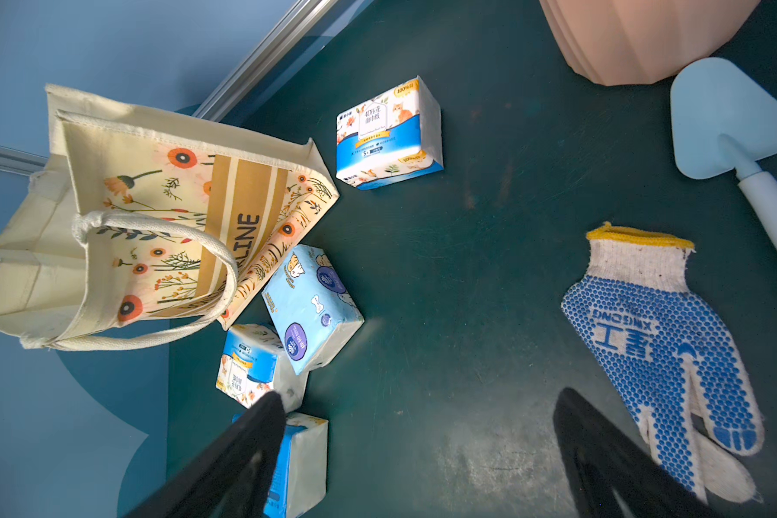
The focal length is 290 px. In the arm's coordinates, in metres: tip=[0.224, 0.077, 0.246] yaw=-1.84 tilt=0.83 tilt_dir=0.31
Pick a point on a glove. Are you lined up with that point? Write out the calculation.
Glove: pixel (662, 350)
Going straight down, the gripper lands at: (534, 344)
Error right in the picture: about 0.099 m
Error up in the picture: about 0.000 m
Picture right, in the arm's axes = (cos(yaw), sin(yaw)) = (cos(-1.84), sin(-1.84)) = (-0.266, -0.964)
Picture up, in the arm's axes = (-sin(yaw), cos(yaw)) = (0.964, -0.266)
Move = error right * picture right + error up * picture up = 0.099 * (-0.266, -0.964) + 0.000 * (0.964, -0.266) = (-0.026, -0.095) m
Target = tip + move = (0.224, 0.077) + (-0.026, -0.095) = (0.198, -0.018) m
Distance to move = sqrt((-0.026)^2 + (-0.095)^2) = 0.098 m
Lined up (within 0.02 m)? 0.098 >= 0.02, so no
